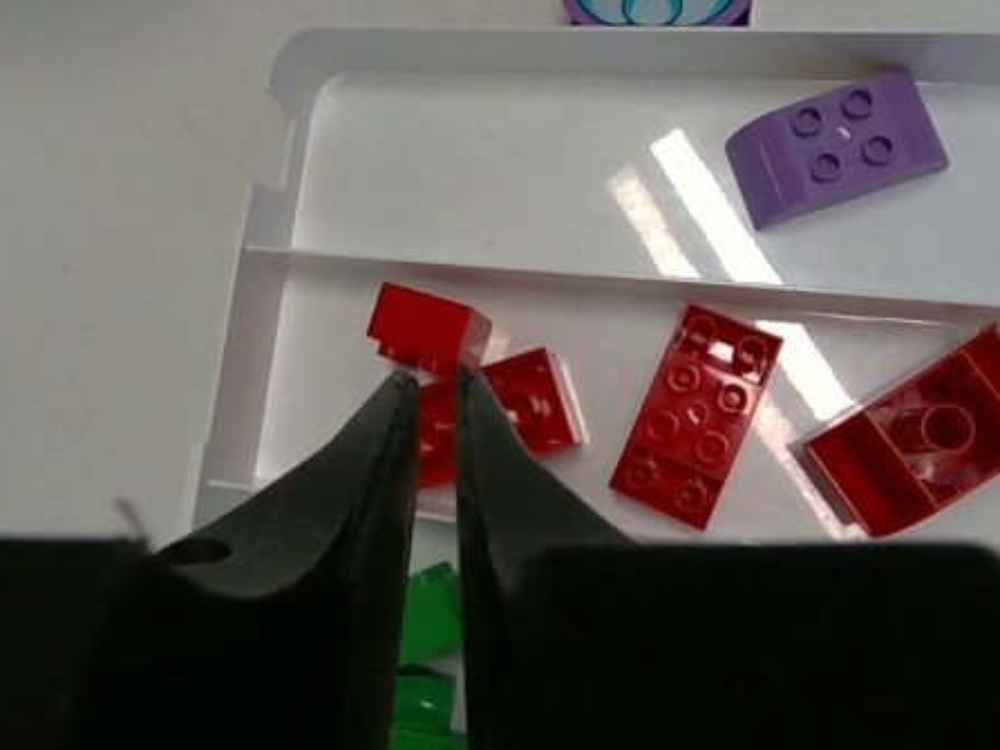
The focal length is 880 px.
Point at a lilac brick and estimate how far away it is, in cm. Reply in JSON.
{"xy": [837, 148], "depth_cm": 27.2}
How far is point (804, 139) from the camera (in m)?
0.275
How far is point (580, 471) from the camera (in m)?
0.291
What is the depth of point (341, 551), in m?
0.076
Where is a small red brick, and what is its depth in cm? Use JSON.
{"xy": [426, 330], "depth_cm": 28.0}
